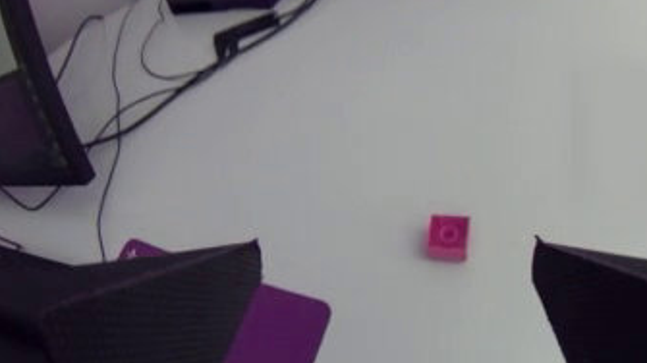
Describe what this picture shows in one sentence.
A gripper's two dark fingers reach over a white surface holding a small pinkish-red block, with a flat purple item at the lower left and black cables and part of a dark-framed screen at the upper left.
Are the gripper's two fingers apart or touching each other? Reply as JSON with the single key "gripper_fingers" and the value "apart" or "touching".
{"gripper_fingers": "apart"}
camera to the spot at pixel (22, 167) distance pls
Answer in mm. Leave out the unit.
454
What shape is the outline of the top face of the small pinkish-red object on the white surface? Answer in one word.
Square
Is the red brick at (450, 238) nearer the camera than the spot at pixel (176, 37) is?
yes
